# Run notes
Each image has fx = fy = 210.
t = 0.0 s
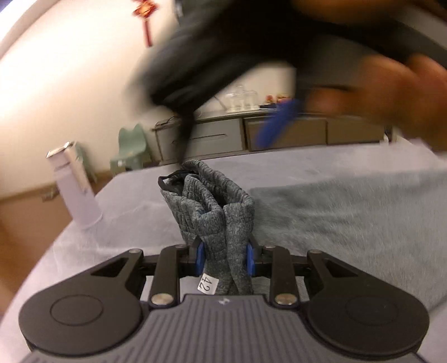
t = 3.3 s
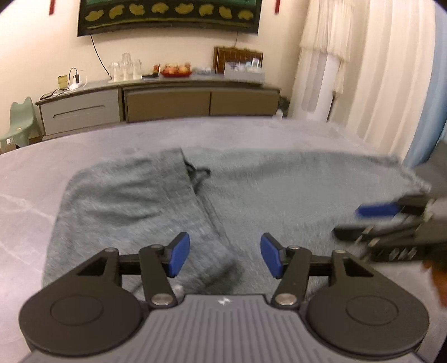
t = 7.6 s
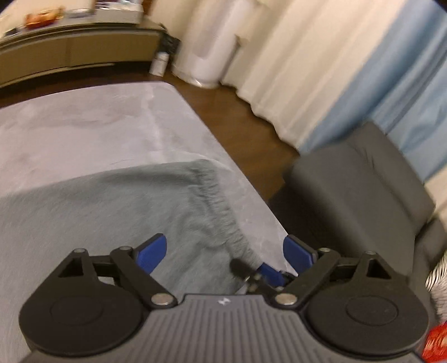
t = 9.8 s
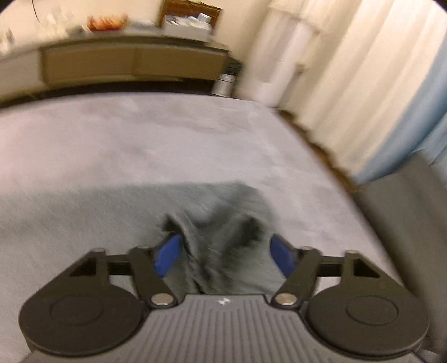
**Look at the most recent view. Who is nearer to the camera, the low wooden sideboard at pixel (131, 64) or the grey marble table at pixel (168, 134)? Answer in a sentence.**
The closer one is the grey marble table.

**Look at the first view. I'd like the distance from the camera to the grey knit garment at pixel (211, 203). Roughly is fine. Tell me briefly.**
Approximately 15 cm.

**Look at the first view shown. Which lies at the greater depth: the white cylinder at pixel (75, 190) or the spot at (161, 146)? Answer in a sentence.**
That would be the spot at (161, 146).

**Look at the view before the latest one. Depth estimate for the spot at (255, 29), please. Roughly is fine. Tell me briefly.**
124 cm, roughly.

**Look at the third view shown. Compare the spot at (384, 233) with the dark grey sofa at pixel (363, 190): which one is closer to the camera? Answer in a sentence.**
The spot at (384, 233) sits closer.

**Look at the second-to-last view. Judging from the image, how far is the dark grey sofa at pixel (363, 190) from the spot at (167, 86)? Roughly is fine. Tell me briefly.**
Roughly 80 cm in a straight line.

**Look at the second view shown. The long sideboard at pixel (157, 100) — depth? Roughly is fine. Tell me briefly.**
About 122 cm from the camera.

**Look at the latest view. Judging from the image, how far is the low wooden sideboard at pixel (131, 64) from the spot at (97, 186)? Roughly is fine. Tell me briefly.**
Around 111 cm.

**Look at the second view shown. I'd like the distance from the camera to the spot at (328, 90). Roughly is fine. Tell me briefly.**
About 156 cm.

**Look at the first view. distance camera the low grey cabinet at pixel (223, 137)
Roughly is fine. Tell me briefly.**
Roughly 143 cm from the viewpoint.

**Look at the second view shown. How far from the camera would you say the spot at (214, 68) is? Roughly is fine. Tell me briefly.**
154 cm or so.

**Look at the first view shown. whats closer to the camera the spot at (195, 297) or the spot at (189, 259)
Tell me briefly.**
Should be the spot at (195, 297).

